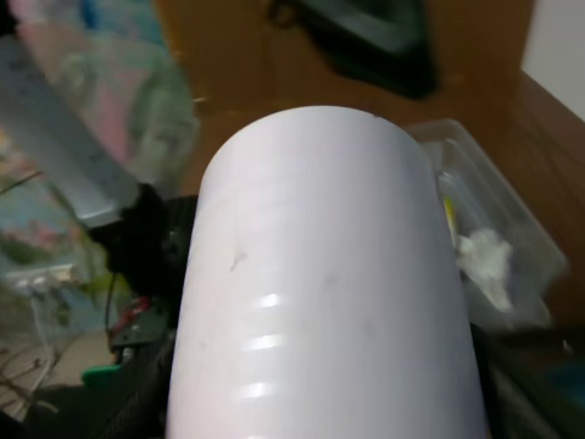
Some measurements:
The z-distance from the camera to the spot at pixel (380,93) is 36.8 inches.
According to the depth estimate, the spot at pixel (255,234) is 3.1 inches from the camera.
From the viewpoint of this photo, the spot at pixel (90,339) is 63.4 inches away.
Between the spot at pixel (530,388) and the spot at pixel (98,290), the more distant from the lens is the spot at pixel (98,290).
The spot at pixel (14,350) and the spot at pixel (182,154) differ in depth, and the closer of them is the spot at pixel (182,154).
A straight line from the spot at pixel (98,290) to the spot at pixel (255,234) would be 61.4 inches long.
